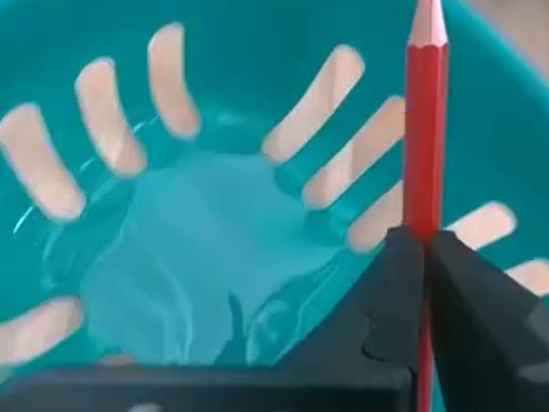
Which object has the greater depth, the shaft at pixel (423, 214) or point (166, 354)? The more distant is point (166, 354).
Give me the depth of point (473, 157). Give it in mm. I'd estimate 179mm.
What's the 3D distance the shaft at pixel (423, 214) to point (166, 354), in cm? The distance is about 13.1cm.
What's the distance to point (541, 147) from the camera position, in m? Estimated at 0.156m.
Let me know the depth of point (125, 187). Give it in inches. 8.4in, roughly.
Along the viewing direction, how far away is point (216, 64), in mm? About 204mm from the camera.
